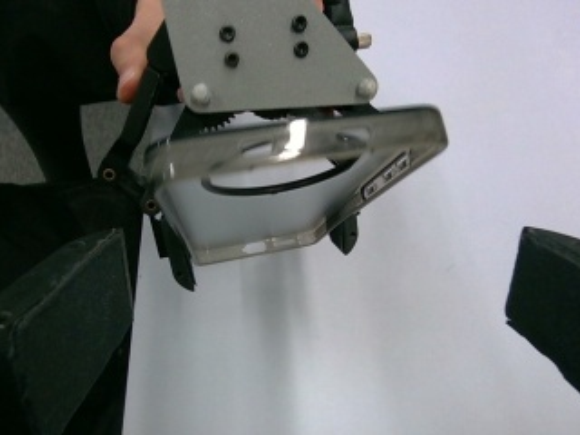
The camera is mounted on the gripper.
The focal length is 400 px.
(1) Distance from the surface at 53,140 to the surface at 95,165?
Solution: ~25.3in
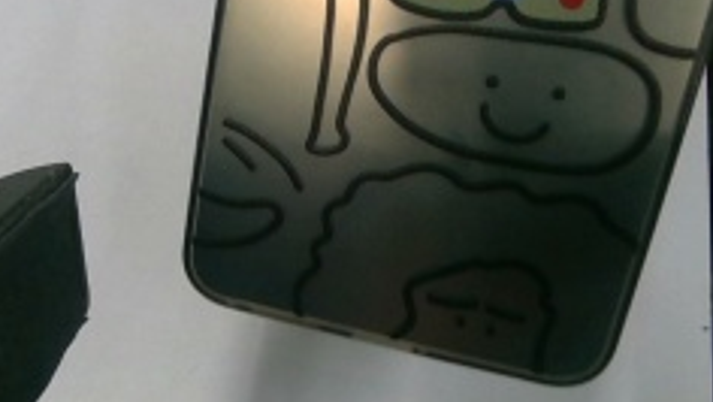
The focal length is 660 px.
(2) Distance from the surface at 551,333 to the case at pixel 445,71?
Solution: ~1.9in
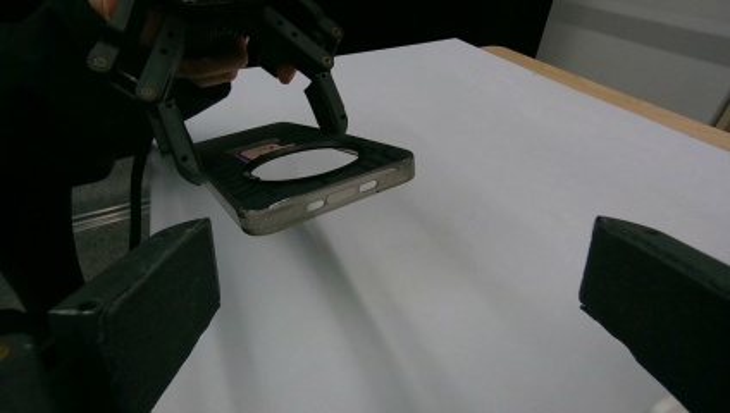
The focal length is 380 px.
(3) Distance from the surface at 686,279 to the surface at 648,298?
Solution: ~0.4in
